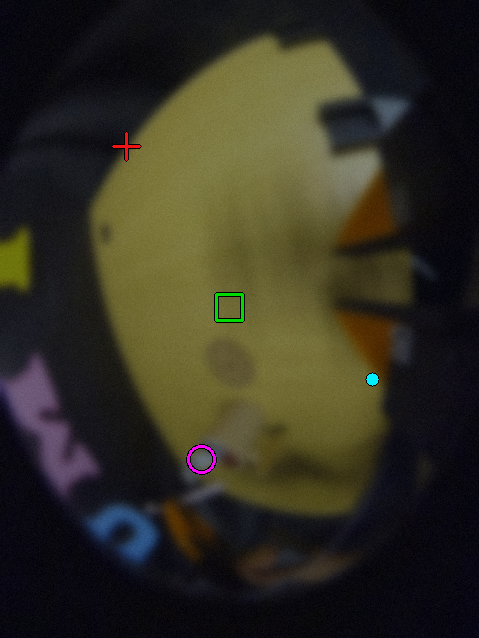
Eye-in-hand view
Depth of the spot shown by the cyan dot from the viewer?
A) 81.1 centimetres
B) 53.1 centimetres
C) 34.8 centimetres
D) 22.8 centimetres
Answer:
D
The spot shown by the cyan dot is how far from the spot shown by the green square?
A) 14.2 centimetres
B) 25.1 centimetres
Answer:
B
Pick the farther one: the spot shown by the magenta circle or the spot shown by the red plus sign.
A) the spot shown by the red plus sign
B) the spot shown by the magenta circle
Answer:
A
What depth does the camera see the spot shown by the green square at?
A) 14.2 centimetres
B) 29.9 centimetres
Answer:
B
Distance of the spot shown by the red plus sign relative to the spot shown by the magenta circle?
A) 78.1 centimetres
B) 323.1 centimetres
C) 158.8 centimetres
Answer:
A
